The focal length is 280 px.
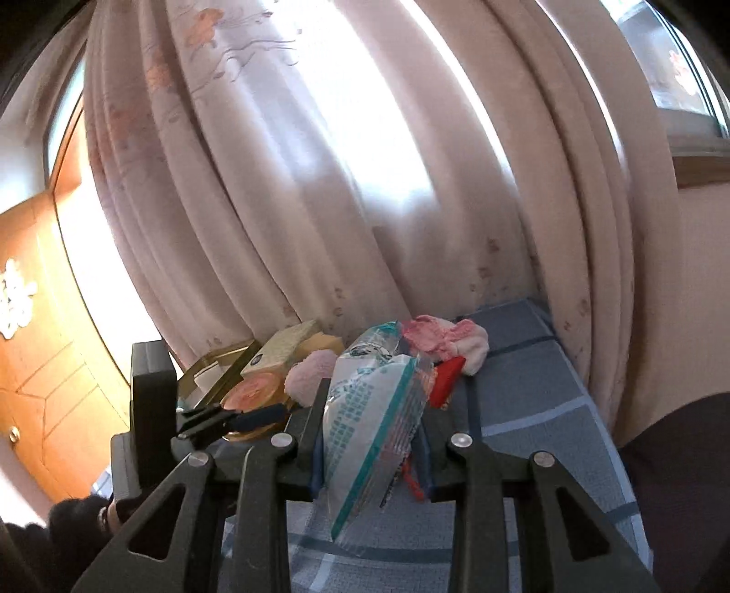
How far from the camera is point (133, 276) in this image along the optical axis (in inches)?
17.90

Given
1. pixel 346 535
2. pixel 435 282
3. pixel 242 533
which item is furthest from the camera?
pixel 435 282

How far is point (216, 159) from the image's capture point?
0.344 metres

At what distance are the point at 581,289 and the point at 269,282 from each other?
0.436 metres

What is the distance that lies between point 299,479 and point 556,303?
0.284 m

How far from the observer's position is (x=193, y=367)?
1.770ft

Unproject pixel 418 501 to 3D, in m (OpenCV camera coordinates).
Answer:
(0.037, 0.136, 0.171)

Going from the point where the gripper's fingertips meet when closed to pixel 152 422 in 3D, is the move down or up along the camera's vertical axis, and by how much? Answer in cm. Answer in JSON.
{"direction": "down", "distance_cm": 2.3}

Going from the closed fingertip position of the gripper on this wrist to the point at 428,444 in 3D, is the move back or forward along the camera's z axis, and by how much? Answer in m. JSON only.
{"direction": "back", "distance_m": 0.053}

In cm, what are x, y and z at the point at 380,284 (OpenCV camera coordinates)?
(1.8, -4.1, 39.0)

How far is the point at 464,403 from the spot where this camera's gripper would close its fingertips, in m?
0.151

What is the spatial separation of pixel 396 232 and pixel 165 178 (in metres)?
0.426

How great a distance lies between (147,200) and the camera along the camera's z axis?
0.375 m

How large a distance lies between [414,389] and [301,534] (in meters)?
0.189

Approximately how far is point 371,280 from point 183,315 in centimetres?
41.6

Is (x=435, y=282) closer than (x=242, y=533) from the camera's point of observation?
No

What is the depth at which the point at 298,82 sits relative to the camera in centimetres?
27.6

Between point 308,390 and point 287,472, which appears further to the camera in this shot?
point 308,390

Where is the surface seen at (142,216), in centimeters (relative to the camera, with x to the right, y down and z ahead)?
(-43.0, -18.6, 38.5)

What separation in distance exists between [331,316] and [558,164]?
377mm

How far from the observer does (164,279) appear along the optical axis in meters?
0.464

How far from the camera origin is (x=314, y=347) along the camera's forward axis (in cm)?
34.0

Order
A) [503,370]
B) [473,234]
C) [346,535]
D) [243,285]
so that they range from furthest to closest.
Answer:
[243,285], [473,234], [503,370], [346,535]

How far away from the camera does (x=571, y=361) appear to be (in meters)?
0.237

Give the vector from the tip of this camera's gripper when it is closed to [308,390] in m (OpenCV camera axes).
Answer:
(-0.061, 0.041, 0.146)

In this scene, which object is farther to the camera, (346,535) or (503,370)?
(503,370)

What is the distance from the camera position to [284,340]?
0.428m
